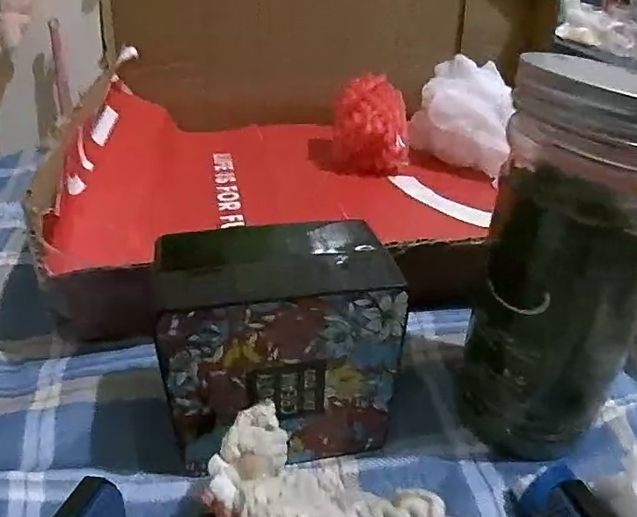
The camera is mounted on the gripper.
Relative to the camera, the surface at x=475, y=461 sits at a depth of 7 inches.
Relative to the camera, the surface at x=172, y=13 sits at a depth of 15 inches.
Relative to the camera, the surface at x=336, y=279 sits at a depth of 6 inches.
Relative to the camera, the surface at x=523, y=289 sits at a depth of 6 inches.
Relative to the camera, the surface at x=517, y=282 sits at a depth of 6 inches.
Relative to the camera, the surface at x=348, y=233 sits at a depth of 6 inches.
